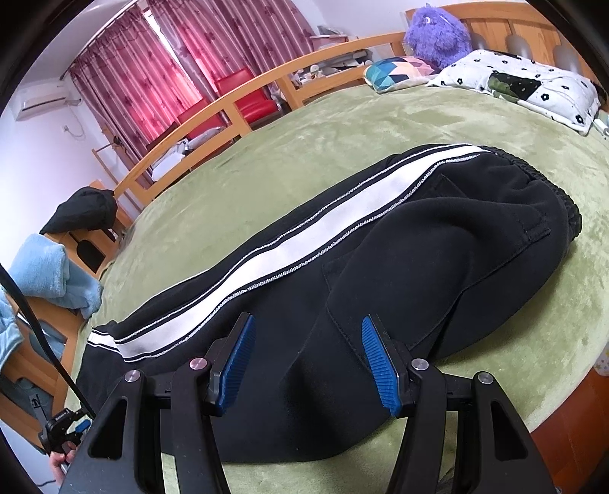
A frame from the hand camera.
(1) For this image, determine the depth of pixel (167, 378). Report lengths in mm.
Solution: Roughly 68 millimetres
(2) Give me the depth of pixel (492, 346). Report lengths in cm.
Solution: Roughly 13.3 centimetres
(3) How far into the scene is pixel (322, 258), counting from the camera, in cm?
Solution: Roughly 24.8 centimetres
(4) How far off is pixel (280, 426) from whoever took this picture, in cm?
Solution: Roughly 14.1 centimetres
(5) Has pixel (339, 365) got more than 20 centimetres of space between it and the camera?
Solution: Nope
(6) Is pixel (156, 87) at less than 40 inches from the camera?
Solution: Nope
